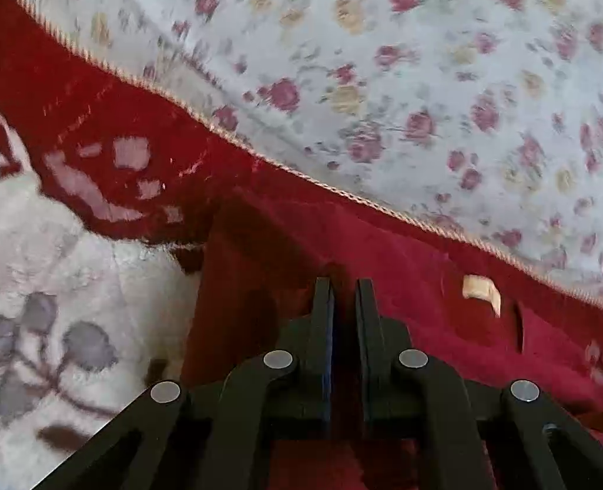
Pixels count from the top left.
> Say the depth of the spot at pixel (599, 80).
Around 24.4 centimetres.
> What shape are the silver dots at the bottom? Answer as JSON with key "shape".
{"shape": "round"}
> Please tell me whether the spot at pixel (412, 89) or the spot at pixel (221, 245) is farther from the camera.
The spot at pixel (412, 89).
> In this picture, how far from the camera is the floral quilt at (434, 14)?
Around 22.4 centimetres.
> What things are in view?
A black gripper, a crumpled red cloth, a white fabric with small pink flowers, and a red and white patterned blanket are in view.
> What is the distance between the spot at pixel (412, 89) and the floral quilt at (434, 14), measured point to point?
Around 6.5 centimetres.
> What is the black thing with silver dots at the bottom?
a robot gripper
